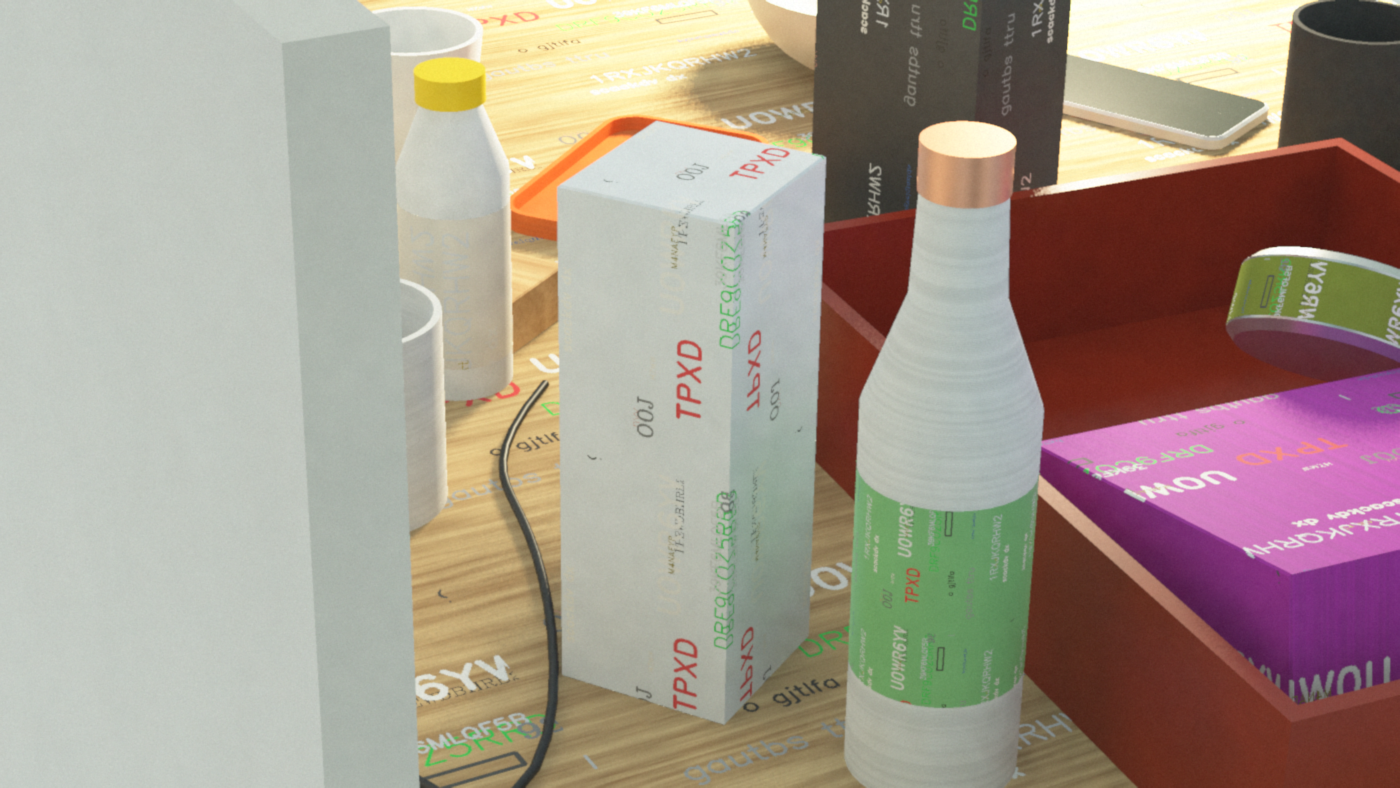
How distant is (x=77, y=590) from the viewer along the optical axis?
709 mm

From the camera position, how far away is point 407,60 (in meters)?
1.343

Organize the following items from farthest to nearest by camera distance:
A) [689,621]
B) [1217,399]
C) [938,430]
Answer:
[1217,399], [689,621], [938,430]

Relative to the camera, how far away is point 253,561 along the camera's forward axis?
22.18 inches

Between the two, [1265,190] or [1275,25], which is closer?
[1265,190]

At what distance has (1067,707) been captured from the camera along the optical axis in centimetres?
100.4

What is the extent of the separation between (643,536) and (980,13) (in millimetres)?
365

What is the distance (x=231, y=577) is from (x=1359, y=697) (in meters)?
0.432

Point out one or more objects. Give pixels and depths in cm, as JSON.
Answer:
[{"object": "bottle", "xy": [459, 224], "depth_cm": 118.1}]

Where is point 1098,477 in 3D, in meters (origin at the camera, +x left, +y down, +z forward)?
(-0.143, 0.030, 1.010)

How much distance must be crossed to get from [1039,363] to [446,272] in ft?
0.879

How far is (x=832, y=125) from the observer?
1323 mm

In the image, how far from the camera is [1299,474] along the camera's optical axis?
99.8cm

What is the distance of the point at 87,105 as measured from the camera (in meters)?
0.603

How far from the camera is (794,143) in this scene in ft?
4.882

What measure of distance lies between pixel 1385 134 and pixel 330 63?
1039 millimetres

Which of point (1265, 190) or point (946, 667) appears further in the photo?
point (1265, 190)

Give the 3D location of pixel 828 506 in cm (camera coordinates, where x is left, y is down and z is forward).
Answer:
(-5.2, 4.6, 114.0)
